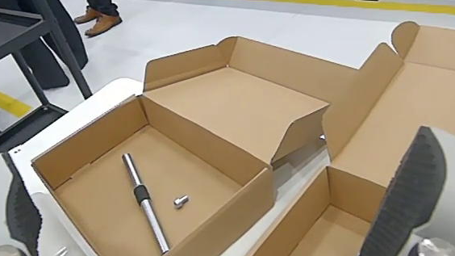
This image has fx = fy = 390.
Operator: Set the gripper width for the box at (177, 157): how wide is it?
a. 217 mm
b. 321 mm
Robot: a
